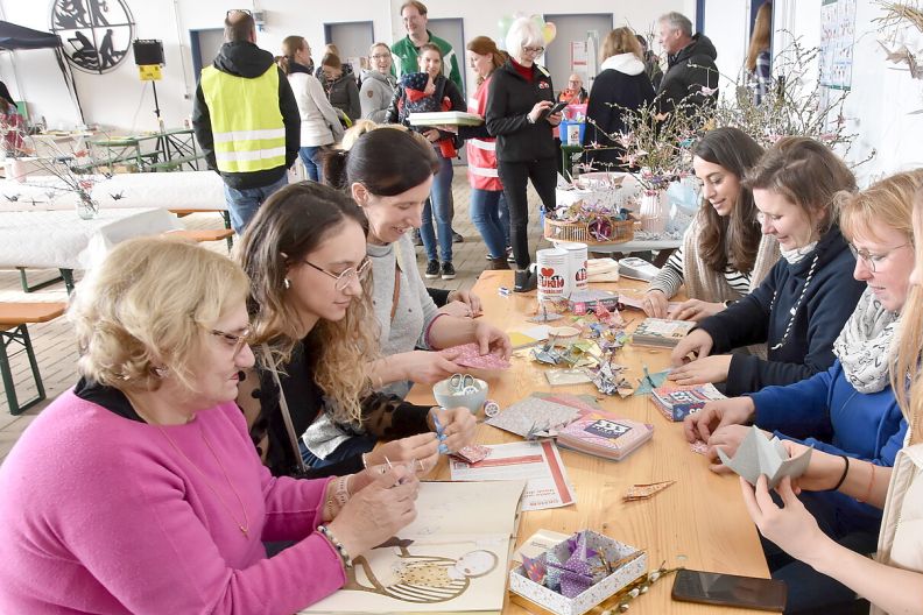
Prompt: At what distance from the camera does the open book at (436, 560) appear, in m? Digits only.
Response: 1.51

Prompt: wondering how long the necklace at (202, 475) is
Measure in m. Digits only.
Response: 0.31

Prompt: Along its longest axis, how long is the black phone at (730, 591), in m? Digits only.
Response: 0.17

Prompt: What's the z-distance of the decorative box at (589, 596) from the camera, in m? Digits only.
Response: 1.39

